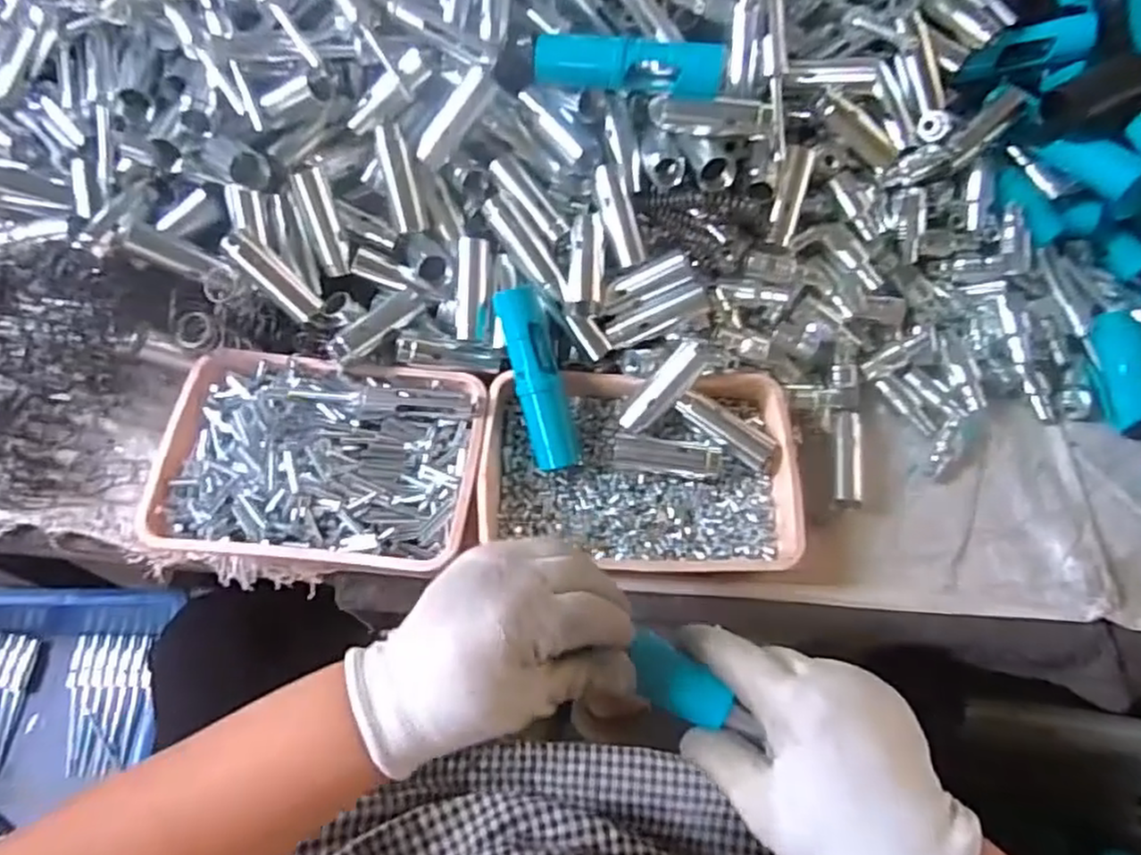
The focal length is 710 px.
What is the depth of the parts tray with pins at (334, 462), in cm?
46.7
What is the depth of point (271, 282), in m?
0.46
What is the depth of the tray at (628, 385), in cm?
47.6
